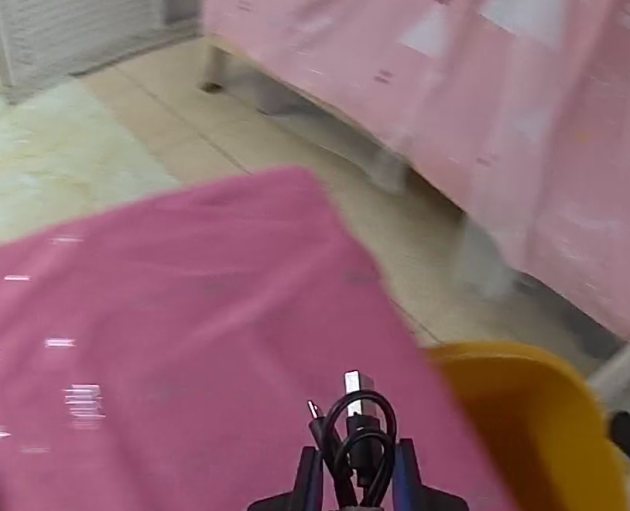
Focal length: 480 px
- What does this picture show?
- A gripper holds a looped black cable over a surface covered in pink cloth, with a yellow container beside it and a tiled floor beyond.
- i need the depth for the surface at <239, 242>
In cm, please.
- It's 26.5 cm away.
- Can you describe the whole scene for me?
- My gripper is at the bottom of the view, holding a black cable with metal-tipped connectors above a pink cloth. A yellow container sits to the right of the cloth. Behind them is a tiled floor and something draped in a lighter pink covering, and the view is somewhat blurred.
- How far are the pink tablecloth at <83, 358> and the surface at <239, 242> from each other, in cm?
- Somewhere around 10.6 cm.
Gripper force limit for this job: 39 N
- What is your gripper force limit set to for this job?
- 39 N
- Tell me the distance from the viewpoint to the pink tablecloth at <83, 358>. In cm, please.
- 20.7 cm from the camera.
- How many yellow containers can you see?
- There is one yellow container.
